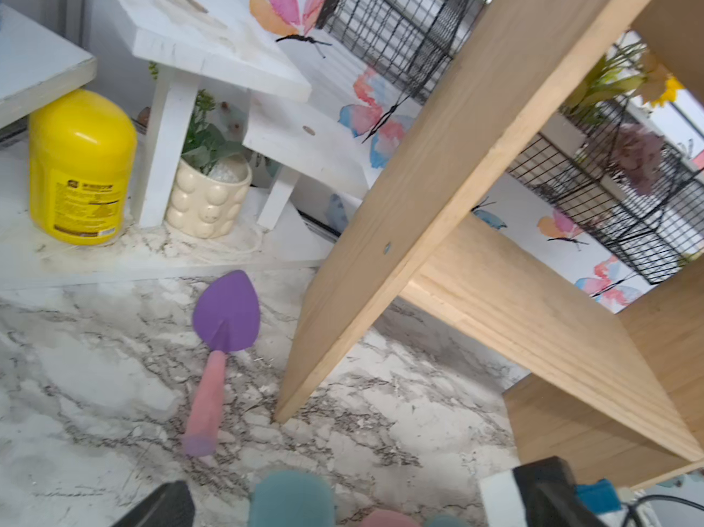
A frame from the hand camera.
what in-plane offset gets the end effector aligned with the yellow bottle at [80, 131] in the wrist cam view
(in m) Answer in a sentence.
To face the yellow bottle head-on, the hand should translate 0.219 m left and 0.069 m up.

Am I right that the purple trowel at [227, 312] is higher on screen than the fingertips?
Yes.

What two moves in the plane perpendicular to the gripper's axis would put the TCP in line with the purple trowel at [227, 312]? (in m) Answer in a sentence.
Aligning the claw with the purple trowel at [227, 312] in the gripper's frame takes 0.148 m left and 0.109 m down.

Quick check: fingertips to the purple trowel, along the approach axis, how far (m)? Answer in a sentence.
Along the gripper's pointing direction, the purple trowel lies ahead of the fingertips by 0.292 m.

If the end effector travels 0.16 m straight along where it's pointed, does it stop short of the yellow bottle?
yes

